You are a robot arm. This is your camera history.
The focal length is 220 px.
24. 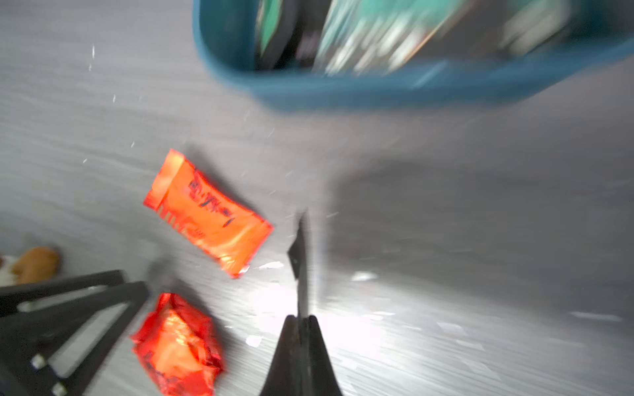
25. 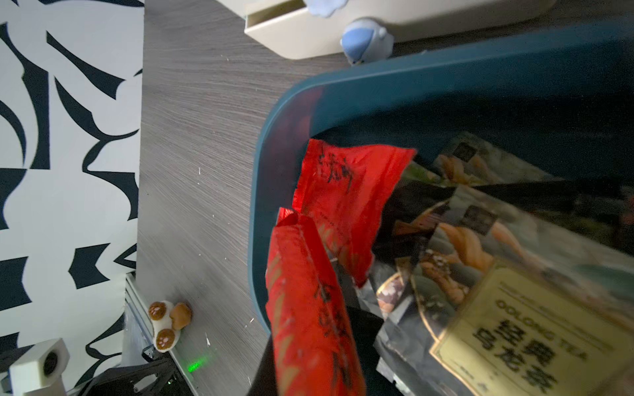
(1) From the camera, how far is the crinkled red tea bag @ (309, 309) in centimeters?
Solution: About 6.4 centimetres
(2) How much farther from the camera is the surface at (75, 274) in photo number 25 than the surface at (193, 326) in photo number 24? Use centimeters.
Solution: 34.2 centimetres
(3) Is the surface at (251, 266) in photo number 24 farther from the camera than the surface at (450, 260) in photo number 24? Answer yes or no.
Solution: Yes
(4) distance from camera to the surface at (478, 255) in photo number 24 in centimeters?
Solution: About 15.0 centimetres
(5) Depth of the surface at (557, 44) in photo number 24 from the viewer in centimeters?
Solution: About 13.6 centimetres
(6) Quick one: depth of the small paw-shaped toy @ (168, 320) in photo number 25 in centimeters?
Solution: About 37.7 centimetres
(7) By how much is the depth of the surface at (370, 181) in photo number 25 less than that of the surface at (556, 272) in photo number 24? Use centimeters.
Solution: 2.5 centimetres
